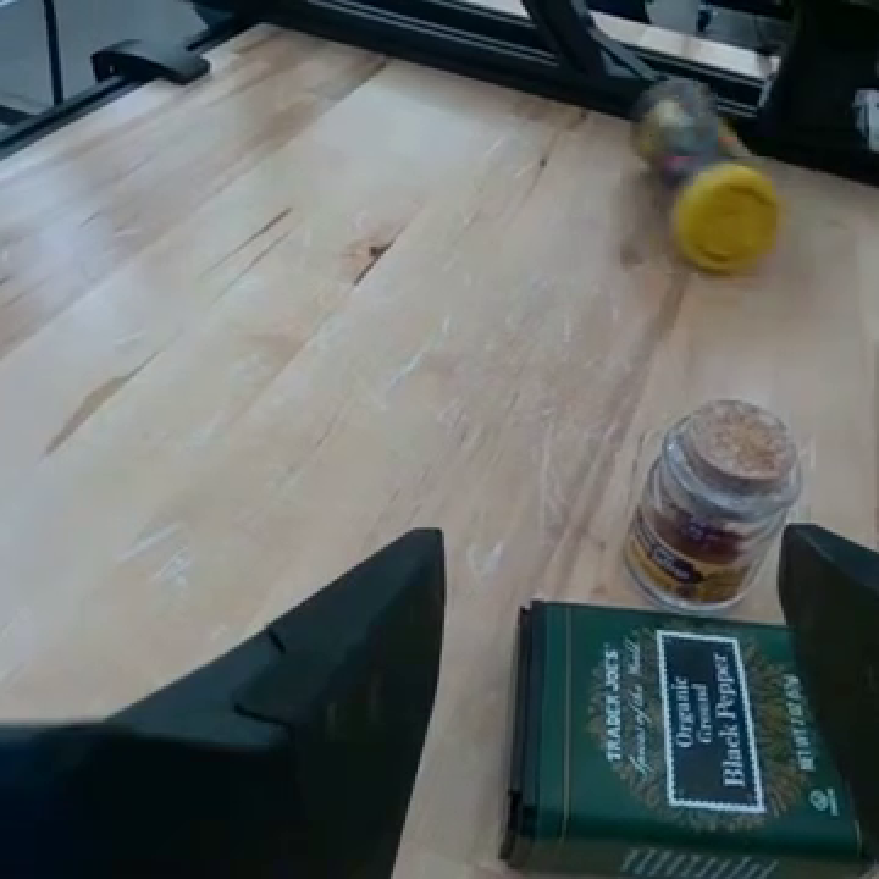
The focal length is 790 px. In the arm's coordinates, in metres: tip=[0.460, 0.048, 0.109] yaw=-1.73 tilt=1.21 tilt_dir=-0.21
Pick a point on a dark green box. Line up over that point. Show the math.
Dark green box: at (675, 780)
Going straight down, the gripper lands at: (530, 821)
Offset right in the picture ≈ 0.031 m
Offset up in the picture ≈ 0.009 m
Picture right, in the arm's axes = (cos(yaw), sin(yaw)) = (cos(-1.73), sin(-1.73)) = (-0.159, -0.987)
Picture up, in the arm's axes = (-sin(yaw), cos(yaw)) = (0.987, -0.159)
Move = offset right × picture right + offset up × picture up = 0.031 × (-0.159, -0.987) + 0.009 × (0.987, -0.159) = (0.004, -0.032) m
Goal = tip + move = (0.460, 0.048) + (0.004, -0.032) = (0.464, 0.016) m
Length of the move = √(0.004² + (-0.032)²) = 0.032 m
Lined up to begin with (within 0.02 m)? 0.032 ≥ 0.02, so no
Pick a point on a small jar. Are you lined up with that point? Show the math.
Small jar: at (723, 484)
Going straight down, the gripper lands at: (530, 821)
Offset right in the picture ≈ 0.047 m
Offset up in the picture ≈ 0.077 m
Picture right, in the arm's axes = (cos(yaw), sin(yaw)) = (cos(-1.73), sin(-1.73)) = (-0.159, -0.987)
Picture up, in the arm's axes = (-sin(yaw), cos(yaw)) = (0.987, -0.159)
Move = offset right × picture right + offset up × picture up = 0.047 × (-0.159, -0.987) + 0.077 × (0.987, -0.159) = (0.069, -0.059) m
Goal = tip + move = (0.460, 0.048) + (0.069, -0.059) = (0.529, -0.011) m
Length of the move = √(0.069² + (-0.059)²) = 0.091 m
Lined up (within 0.02 m)? 0.091 ≥ 0.02, so no
